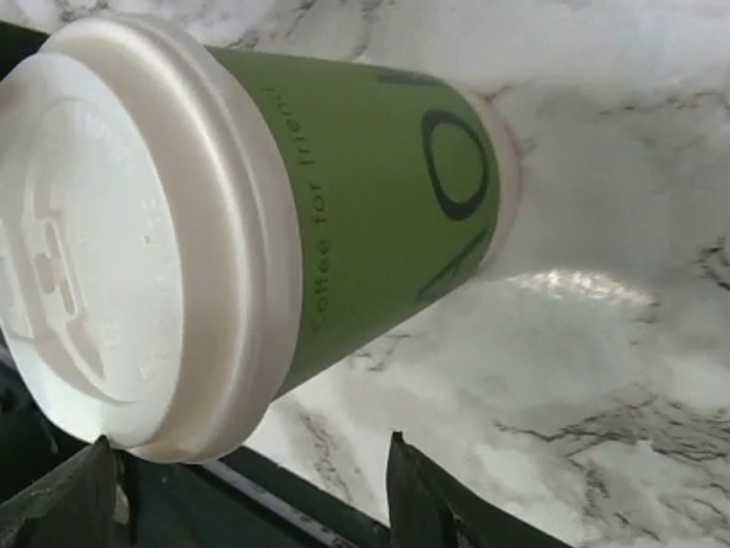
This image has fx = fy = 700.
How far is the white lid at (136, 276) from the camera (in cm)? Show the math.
Real span ≈ 7.9 cm
Endpoints: (132, 18), (140, 453)
Span in pixels = √((140 - 132)² + (453 - 18)²) = 435 px
Distance = focal length × real span / span in pixels = 700 × 7.9 / 435 = 12.7 cm
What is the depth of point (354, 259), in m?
0.14
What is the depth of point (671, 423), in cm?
18.1
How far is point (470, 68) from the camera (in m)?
0.19
